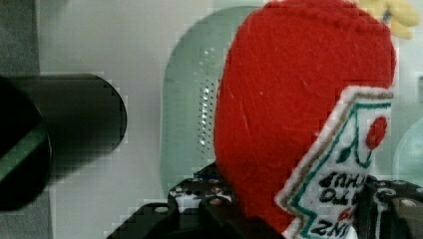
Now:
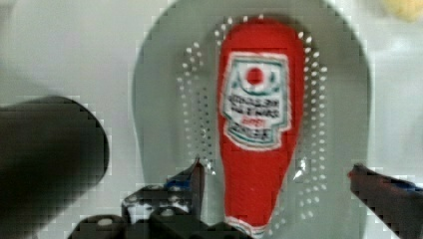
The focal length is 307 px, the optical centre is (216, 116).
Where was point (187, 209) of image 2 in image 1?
on the gripper
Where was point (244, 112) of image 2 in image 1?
moved
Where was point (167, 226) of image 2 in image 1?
on the gripper
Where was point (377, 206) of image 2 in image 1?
on the gripper
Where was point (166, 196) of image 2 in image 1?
on the gripper
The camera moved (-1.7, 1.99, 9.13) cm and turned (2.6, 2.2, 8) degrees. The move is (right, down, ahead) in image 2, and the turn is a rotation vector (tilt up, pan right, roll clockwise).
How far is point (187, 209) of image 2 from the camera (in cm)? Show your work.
Same point in image 1: it moves with the camera, so can't triangulate
Estimated depth ≈ 11.0 cm
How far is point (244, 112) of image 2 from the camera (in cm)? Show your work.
Same point in image 1: it moved, so can't triangulate
Estimated depth ≈ 22.3 cm
